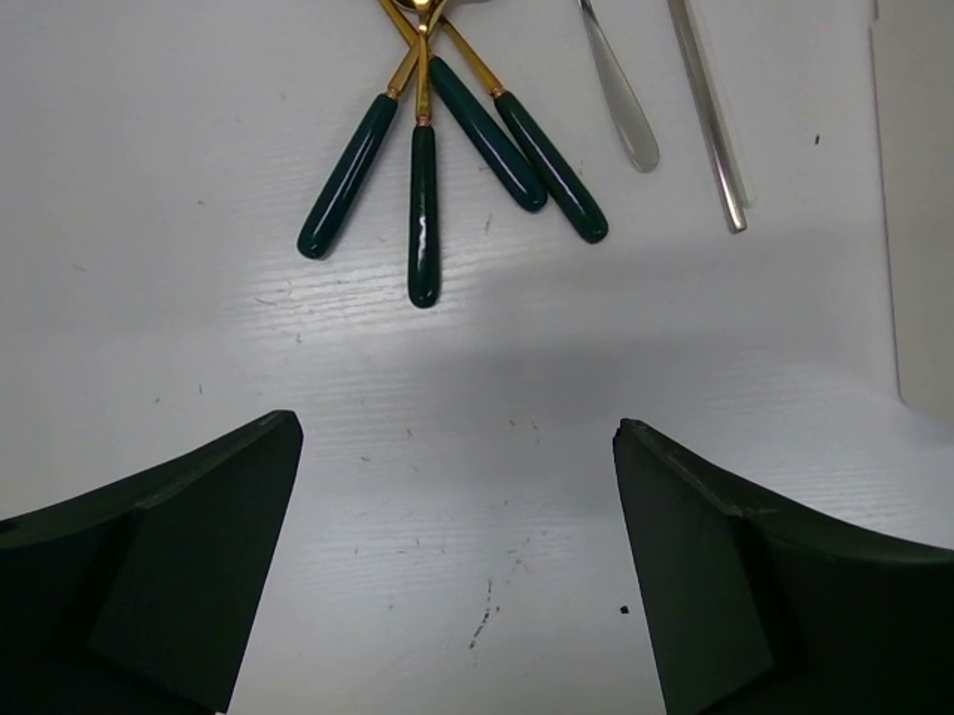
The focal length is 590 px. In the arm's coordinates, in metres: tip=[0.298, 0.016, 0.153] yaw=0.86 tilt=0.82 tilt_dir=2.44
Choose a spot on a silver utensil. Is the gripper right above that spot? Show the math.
Silver utensil: pixel (631, 119)
Spot straight below the gripper: (469, 378)
Error right in the image ~ 0.076 m
Error up in the image ~ 0.123 m
Image right, in the arm's axes = (cos(yaw), sin(yaw)) = (cos(0.86), sin(0.86)) = (0.652, 0.758)
Image up, in the arm's axes = (-sin(yaw), cos(yaw)) = (-0.758, 0.652)
Move = error right * image right + error up * image up = 0.076 * (0.652, 0.758) + 0.123 * (-0.758, 0.652) = (-0.044, 0.138) m
New position = tip + move = (0.298, 0.016) + (-0.044, 0.138) = (0.254, 0.154) m
Length of the move = sqrt((-0.044)**2 + 0.138**2) = 0.145 m
Lined up (within 0.02 m)? 0.145 >= 0.02, so no
